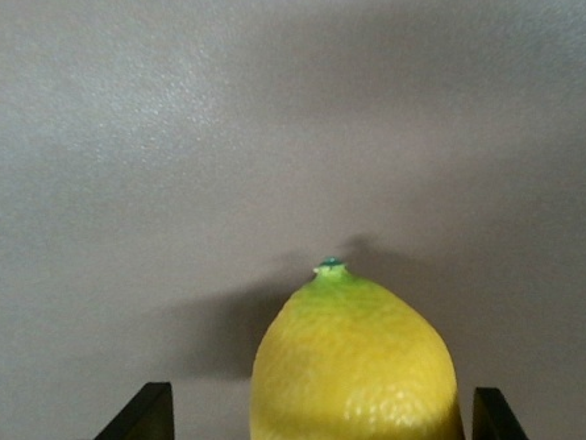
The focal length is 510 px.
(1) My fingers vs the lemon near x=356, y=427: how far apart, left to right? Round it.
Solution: Right: 1cm
